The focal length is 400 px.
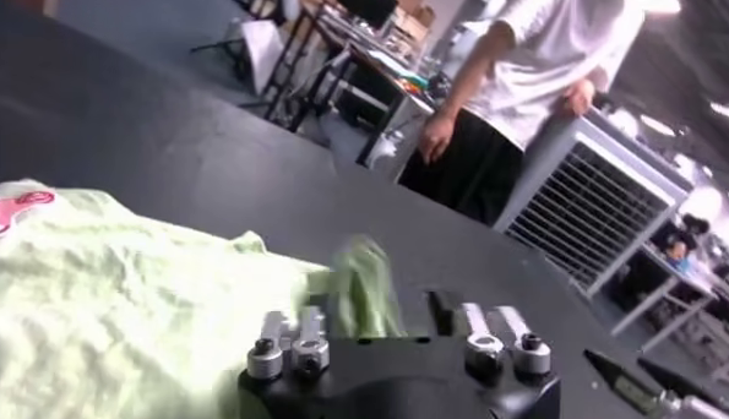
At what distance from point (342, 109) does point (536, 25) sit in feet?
10.296

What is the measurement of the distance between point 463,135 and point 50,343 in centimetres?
108.7

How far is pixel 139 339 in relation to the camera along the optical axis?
0.225m

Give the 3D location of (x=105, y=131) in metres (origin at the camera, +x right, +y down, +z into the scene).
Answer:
(-0.234, -0.070, 0.363)

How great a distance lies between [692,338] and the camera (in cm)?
367.0

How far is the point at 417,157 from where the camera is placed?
124.8 centimetres

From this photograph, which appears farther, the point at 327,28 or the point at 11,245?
the point at 327,28

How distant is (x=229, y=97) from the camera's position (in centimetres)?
277.9

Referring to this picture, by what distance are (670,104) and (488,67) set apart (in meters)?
7.004

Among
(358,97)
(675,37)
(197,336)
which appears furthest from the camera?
(675,37)

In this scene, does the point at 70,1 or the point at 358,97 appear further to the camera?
the point at 358,97

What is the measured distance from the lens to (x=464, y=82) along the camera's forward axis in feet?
3.765

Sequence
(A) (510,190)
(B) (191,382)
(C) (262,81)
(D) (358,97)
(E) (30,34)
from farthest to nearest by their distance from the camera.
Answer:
(D) (358,97), (C) (262,81), (A) (510,190), (E) (30,34), (B) (191,382)

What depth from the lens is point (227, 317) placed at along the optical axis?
27.1cm

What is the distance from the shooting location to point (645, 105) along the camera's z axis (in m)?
6.463

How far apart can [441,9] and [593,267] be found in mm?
6849

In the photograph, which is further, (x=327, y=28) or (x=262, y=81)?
(x=262, y=81)

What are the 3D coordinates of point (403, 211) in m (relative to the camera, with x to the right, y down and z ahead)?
(0.059, 0.003, 0.611)

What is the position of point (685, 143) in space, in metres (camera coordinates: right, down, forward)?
(5.111, -1.043, 6.271)

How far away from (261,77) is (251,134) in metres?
2.889

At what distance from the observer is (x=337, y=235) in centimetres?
44.9

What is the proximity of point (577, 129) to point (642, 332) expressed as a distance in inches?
126.39

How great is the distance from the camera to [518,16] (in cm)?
107.7
